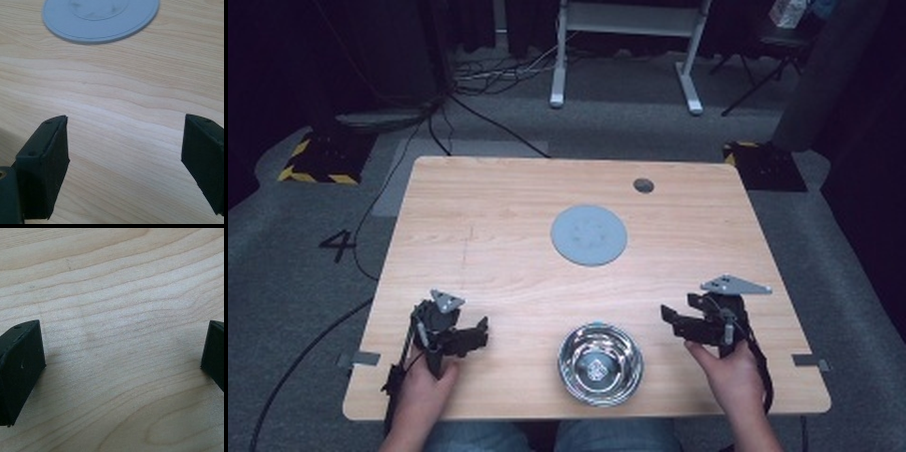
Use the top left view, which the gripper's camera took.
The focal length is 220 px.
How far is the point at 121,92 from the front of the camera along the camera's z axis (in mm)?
224

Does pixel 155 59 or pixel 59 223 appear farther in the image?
pixel 155 59

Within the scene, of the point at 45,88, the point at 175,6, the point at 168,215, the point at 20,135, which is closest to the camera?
the point at 168,215

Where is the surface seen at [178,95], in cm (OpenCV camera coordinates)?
(6.5, -1.6, 21.7)

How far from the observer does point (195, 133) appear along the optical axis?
85mm

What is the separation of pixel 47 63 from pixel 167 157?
0.17 metres

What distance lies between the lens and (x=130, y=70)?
23.9 centimetres

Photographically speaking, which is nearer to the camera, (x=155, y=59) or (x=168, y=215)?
(x=168, y=215)

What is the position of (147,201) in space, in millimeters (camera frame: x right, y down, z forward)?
(27, 70, 169)

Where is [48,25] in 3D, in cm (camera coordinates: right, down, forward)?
(-8.2, -11.2, 28.3)

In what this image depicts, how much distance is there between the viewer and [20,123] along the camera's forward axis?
213mm

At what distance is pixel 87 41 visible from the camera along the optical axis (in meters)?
0.26

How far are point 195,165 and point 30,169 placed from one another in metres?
0.06

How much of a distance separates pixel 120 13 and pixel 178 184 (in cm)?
21.8

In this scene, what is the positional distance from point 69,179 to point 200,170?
12.6 centimetres

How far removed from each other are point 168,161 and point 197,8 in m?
0.21

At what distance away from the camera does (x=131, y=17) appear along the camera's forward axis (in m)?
0.28

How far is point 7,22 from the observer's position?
0.30 m

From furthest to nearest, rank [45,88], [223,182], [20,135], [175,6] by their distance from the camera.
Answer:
1. [175,6]
2. [45,88]
3. [20,135]
4. [223,182]

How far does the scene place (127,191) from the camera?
0.17 m

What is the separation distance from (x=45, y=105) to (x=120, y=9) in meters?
0.16

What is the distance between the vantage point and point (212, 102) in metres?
0.21

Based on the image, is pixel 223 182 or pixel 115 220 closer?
pixel 223 182
